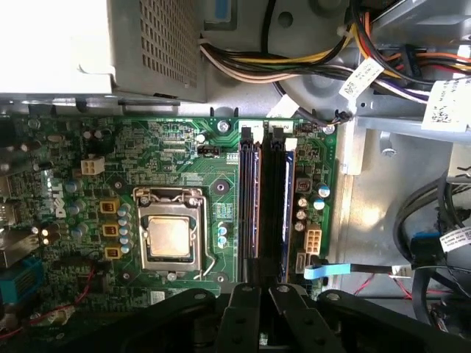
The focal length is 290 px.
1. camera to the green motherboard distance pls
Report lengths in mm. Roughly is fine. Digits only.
212
